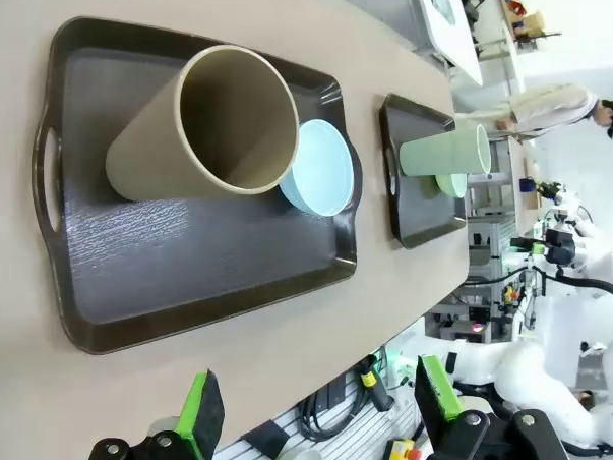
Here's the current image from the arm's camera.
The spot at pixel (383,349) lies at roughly 0.899 m from the camera.
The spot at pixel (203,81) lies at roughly 0.224 m from the camera.
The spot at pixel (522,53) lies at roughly 3.593 m from the camera.
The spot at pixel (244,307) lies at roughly 0.371 m from the camera.
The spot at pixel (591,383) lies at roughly 3.239 m from the camera.
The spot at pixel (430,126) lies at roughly 0.815 m from the camera.
